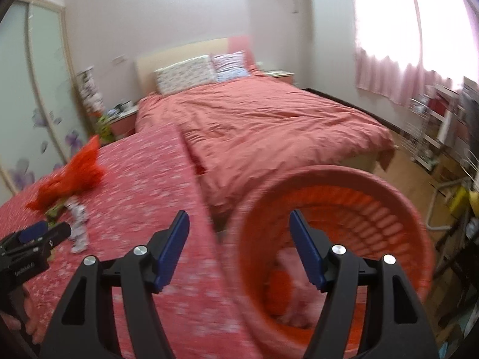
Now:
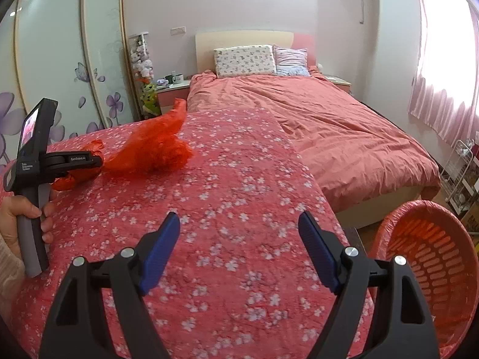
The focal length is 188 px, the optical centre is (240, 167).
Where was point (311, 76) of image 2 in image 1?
[250, 75]
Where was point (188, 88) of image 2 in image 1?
[136, 113]
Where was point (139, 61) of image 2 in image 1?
[88, 96]
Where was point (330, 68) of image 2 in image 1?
[271, 63]
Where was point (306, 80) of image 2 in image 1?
[245, 81]
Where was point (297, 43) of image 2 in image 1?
[233, 47]
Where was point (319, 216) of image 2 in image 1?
[176, 198]
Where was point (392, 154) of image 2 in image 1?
[328, 130]
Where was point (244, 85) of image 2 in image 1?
[185, 100]
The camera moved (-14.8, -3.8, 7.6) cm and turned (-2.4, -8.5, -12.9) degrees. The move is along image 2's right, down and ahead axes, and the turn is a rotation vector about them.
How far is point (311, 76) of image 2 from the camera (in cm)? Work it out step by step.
Match in image 1: (250, 75)
Lens distortion: too large to triangulate
Estimated depth ≈ 191.6 cm
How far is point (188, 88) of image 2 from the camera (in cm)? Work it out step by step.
Match in image 1: (136, 113)
Lens distortion: too large to triangulate
Estimated depth ≈ 185.3 cm
